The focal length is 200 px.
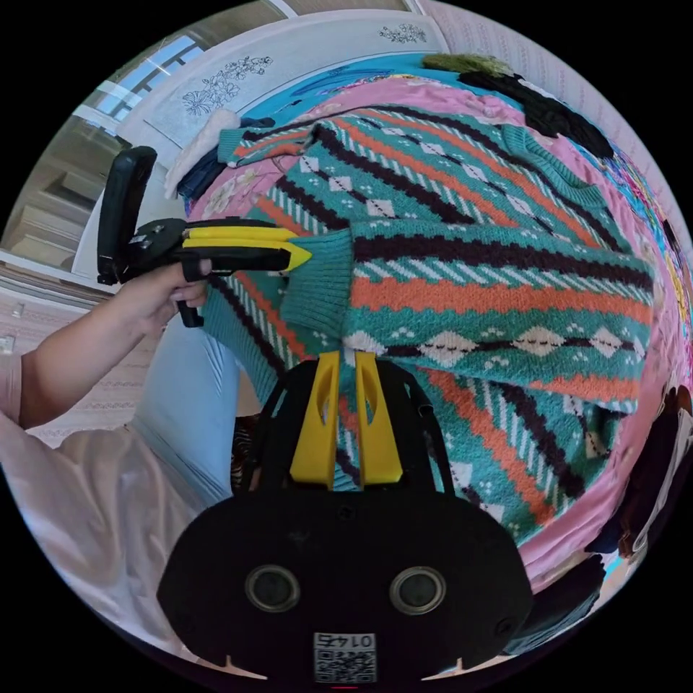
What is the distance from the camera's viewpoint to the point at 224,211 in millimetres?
315

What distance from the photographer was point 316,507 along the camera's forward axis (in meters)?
0.045

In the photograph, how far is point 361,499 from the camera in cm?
4.7

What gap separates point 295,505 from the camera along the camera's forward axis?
4.5 cm

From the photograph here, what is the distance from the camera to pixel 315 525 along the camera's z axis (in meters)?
0.041

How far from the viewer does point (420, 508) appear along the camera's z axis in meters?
0.044

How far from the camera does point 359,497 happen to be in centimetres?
4.8

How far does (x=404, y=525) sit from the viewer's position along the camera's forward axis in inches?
1.59

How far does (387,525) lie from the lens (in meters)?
0.041
